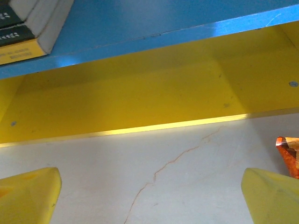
Query: How far are you from the orange snack packet at <289, 156>? Measure from the fingertips.
Result: 6.0 inches
